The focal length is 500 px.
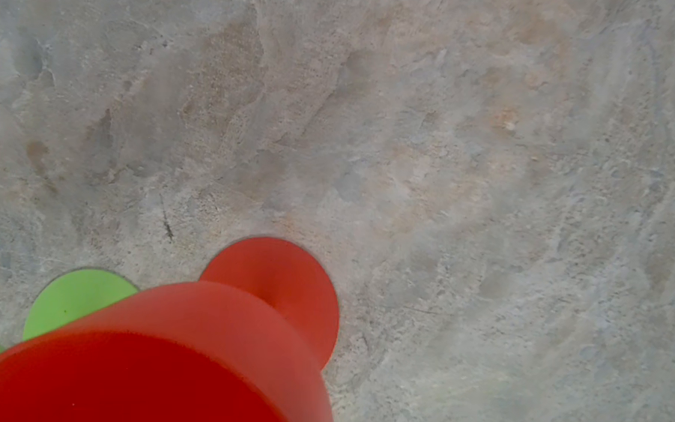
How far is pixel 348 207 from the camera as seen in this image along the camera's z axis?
0.832 ft

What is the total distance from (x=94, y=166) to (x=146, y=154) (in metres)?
0.029

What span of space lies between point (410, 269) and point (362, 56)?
10.2 centimetres

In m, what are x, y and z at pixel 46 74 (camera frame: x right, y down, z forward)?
(-0.154, -0.068, 0.252)

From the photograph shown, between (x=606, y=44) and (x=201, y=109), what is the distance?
0.659 feet

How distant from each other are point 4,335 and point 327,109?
0.203 m

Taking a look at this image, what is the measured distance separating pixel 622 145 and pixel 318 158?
146 mm

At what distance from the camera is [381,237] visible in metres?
0.254

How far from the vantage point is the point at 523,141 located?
251 millimetres

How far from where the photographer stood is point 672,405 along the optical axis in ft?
0.841

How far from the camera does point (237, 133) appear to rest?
0.252 metres

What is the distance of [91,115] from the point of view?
253 mm

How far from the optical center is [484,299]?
0.255m

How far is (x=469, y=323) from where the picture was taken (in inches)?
10.07

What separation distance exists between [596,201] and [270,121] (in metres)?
0.163

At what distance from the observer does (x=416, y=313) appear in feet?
0.839

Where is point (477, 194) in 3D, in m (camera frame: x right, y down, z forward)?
(0.067, -0.008, 0.252)

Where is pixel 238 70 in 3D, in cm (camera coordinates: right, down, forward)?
(-5.2, -6.7, 25.1)
